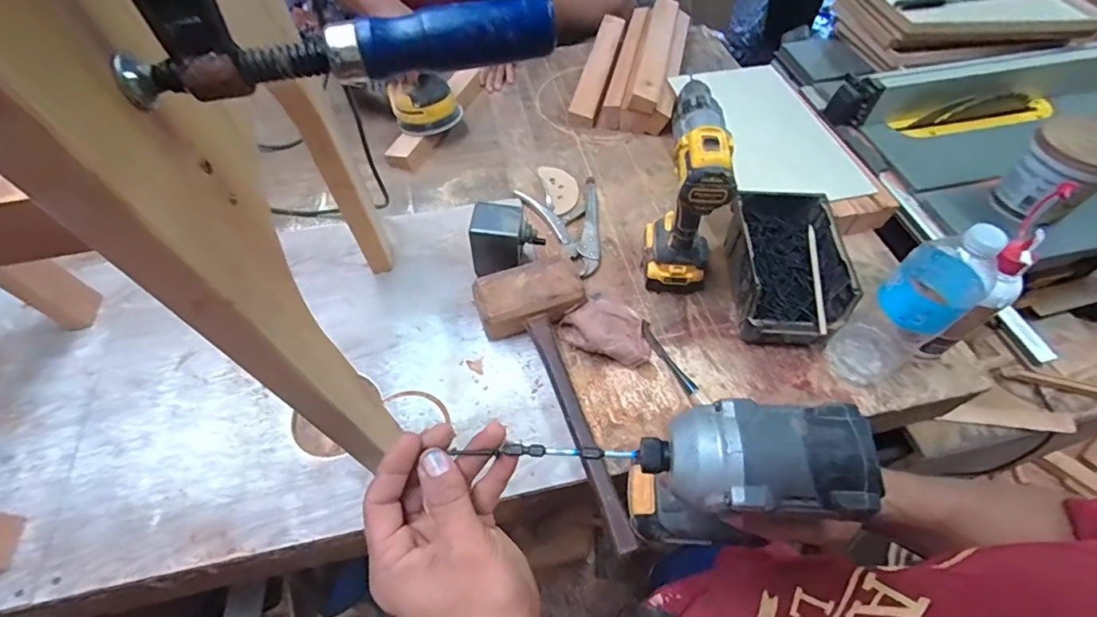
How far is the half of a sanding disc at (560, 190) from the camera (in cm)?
86.1
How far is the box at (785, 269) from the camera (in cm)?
69.1
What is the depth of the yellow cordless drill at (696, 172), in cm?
66.4
